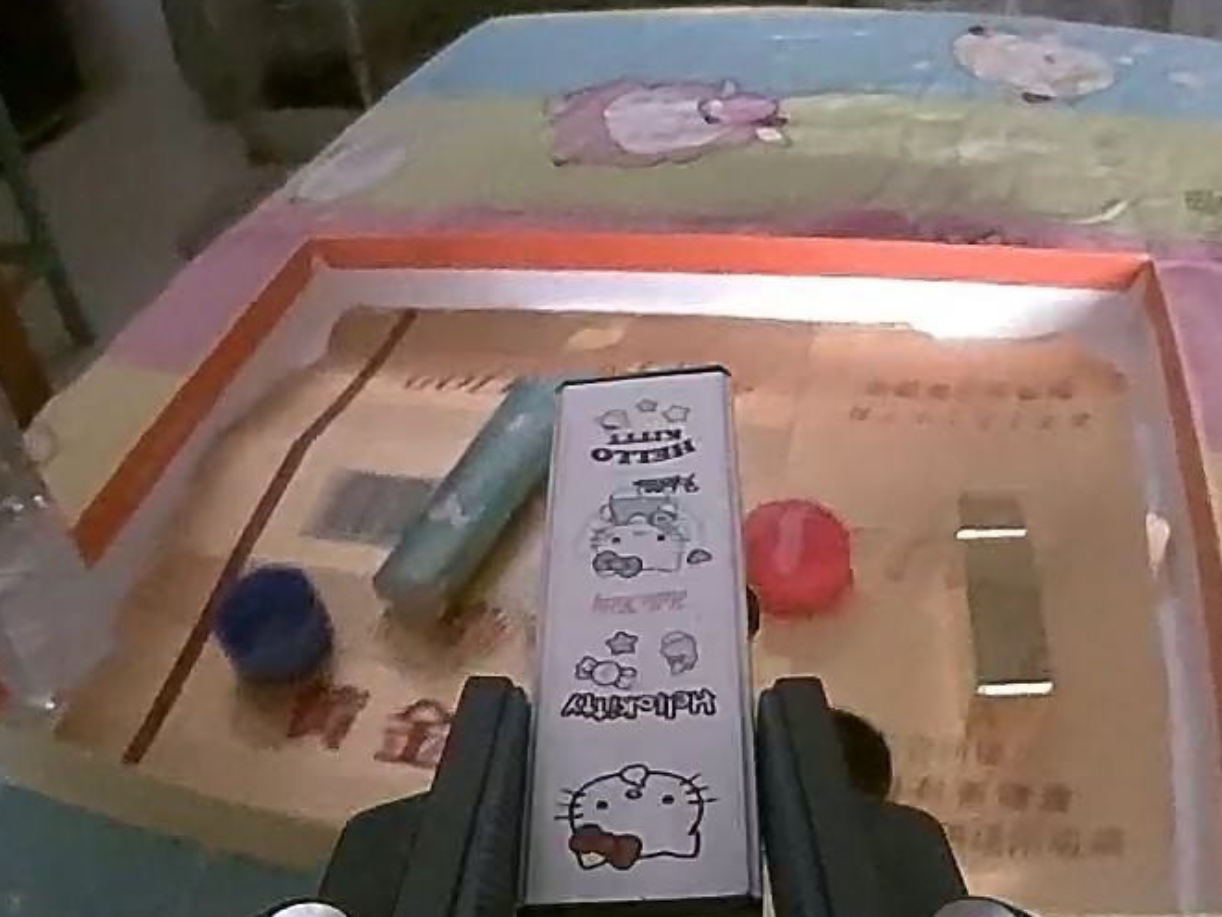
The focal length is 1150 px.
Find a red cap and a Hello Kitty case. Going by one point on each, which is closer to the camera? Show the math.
Red cap: at (800, 571), depth ≈ 27.6 cm
Hello Kitty case: at (647, 664), depth ≈ 12.5 cm
Comparison: 12.5 < 27.6
Closer to the camera: Hello Kitty case
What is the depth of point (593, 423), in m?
0.152
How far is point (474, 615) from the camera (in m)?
0.292
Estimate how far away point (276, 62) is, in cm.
209.6
